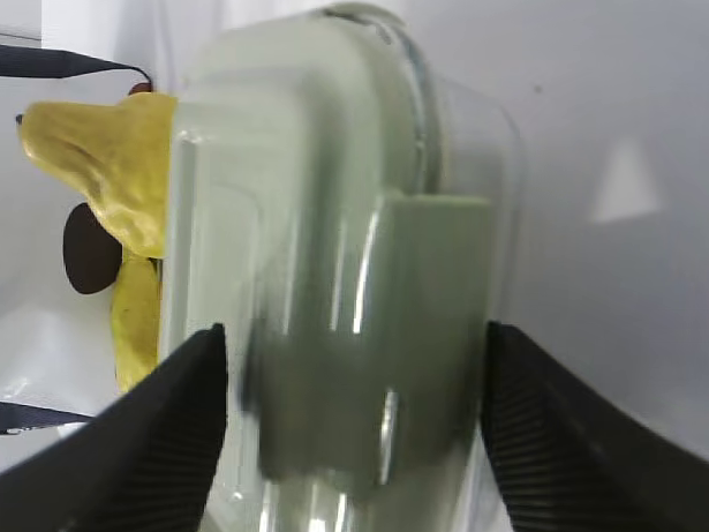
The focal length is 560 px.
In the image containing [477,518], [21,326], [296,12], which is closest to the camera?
[477,518]

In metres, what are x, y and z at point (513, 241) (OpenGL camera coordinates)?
(0.038, 0.006, -0.135)

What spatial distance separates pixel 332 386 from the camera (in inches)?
3.94

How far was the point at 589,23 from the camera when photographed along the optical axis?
11.7cm

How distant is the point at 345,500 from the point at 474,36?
0.112 meters

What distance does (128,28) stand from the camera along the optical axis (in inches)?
16.49

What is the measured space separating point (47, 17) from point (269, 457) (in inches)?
33.06

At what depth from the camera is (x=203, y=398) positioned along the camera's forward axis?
10.3cm

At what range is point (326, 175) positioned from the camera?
3.82 inches

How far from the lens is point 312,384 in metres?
0.103

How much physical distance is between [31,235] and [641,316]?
30.4cm

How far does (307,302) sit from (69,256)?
268mm

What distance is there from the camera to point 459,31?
14.7 centimetres

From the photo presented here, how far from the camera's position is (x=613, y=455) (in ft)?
0.242

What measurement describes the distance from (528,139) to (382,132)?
54 millimetres

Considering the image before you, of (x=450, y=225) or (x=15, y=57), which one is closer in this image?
(x=450, y=225)

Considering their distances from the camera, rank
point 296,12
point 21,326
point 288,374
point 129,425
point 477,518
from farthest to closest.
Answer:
point 21,326 → point 296,12 → point 477,518 → point 288,374 → point 129,425

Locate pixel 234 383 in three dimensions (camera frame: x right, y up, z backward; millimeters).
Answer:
(-26, -26, -125)

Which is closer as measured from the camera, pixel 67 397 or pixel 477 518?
pixel 477 518

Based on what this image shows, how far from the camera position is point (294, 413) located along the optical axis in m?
0.106

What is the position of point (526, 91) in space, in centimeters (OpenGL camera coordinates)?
(4.0, 4.0, -13.0)

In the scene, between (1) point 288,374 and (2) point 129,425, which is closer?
(2) point 129,425

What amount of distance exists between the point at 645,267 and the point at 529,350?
0.096ft
